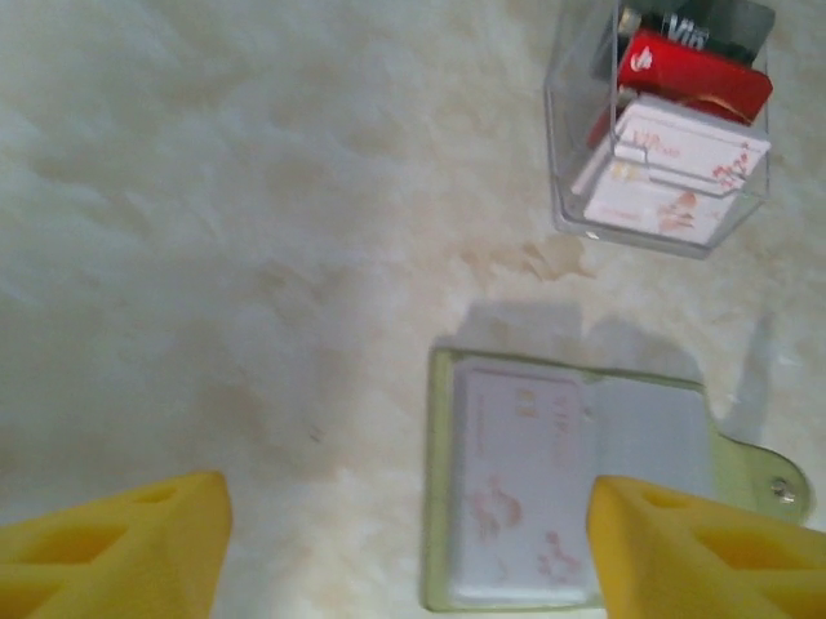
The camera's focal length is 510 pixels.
Q: Is the card holder at pixel <568, 495> on the left or right of the gripper as seen in the photo? Answer in a sentence.
A: Compared with the jaws, the card holder at pixel <568, 495> is off to the right.
Q: Robot, how far forward along the gripper's pointing direction is the card holder at pixel <568, 495> from your fingertips? Give it in cm. Answer in a sentence.
A: Counting only the direction the gripper points, the card holder at pixel <568, 495> is ahead of the jaw tips by 9.2 cm.
